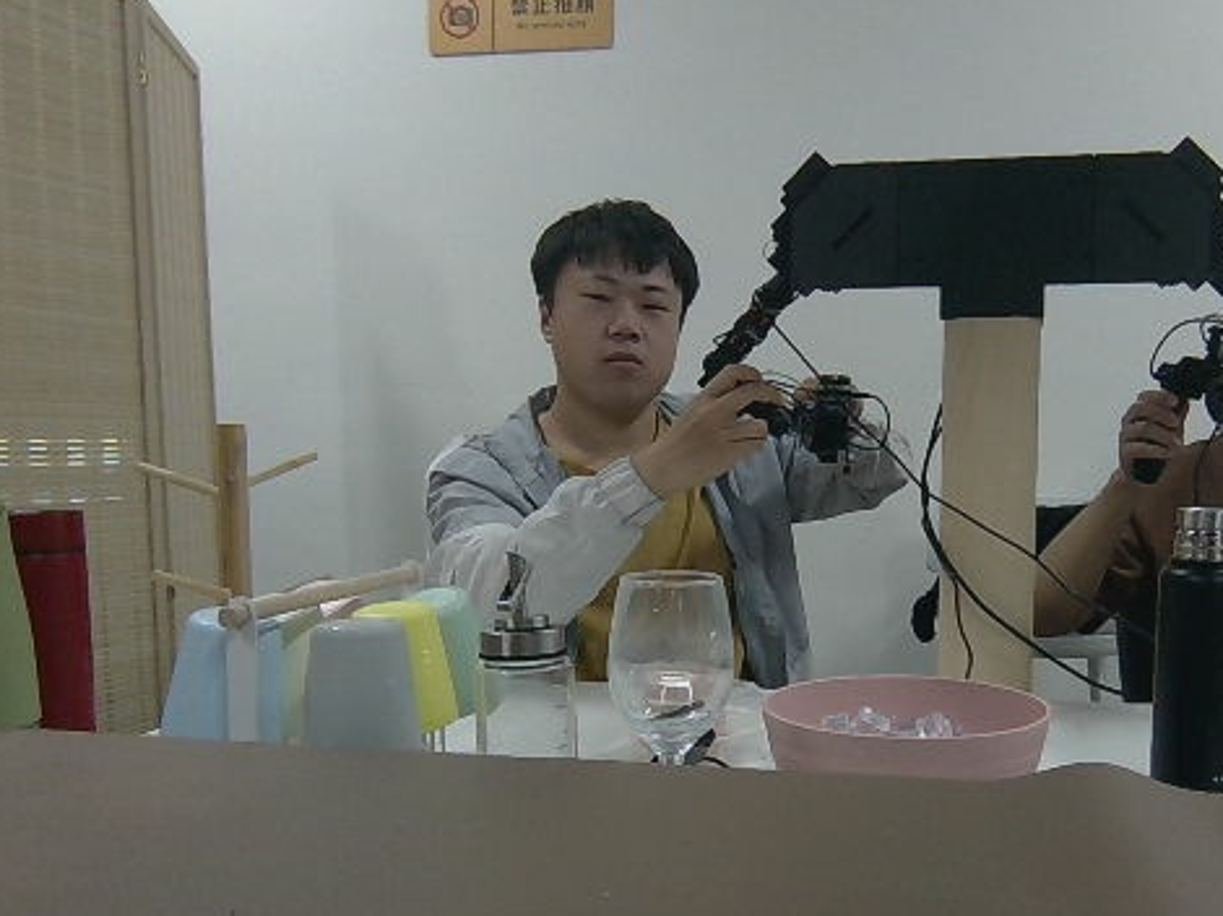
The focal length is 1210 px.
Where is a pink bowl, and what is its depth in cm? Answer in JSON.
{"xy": [964, 701], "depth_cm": 89.5}
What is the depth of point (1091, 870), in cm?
49.1
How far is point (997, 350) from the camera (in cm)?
117.3
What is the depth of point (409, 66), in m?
2.52
